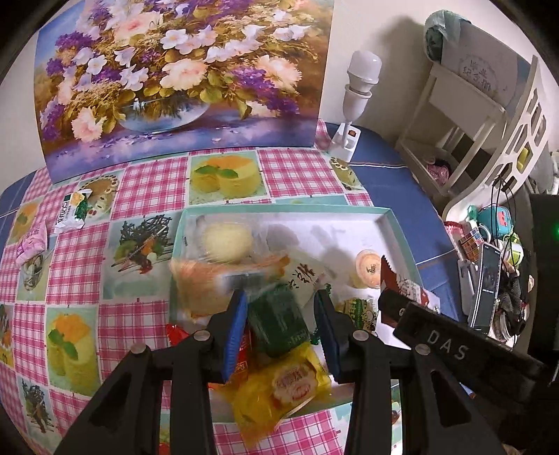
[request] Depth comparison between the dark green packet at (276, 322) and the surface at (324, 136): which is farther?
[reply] surface at (324, 136)
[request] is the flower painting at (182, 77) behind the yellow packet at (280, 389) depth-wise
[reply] Yes.
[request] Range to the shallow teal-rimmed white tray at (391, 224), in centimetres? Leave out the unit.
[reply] 29.6
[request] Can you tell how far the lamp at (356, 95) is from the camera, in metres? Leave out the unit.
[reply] 0.219
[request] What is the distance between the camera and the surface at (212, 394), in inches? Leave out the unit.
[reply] 6.5
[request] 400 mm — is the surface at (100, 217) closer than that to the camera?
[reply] Yes.
